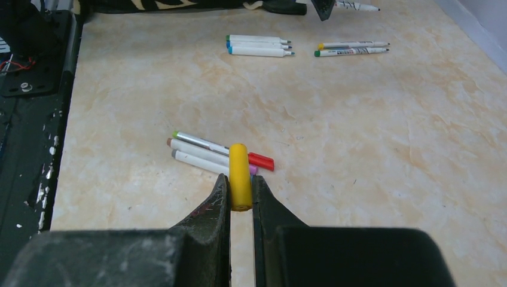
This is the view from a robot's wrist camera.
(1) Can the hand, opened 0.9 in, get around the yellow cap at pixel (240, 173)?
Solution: yes
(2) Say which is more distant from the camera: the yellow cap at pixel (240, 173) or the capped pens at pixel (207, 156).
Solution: the capped pens
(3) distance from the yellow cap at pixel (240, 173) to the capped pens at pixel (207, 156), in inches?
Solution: 7.8 in
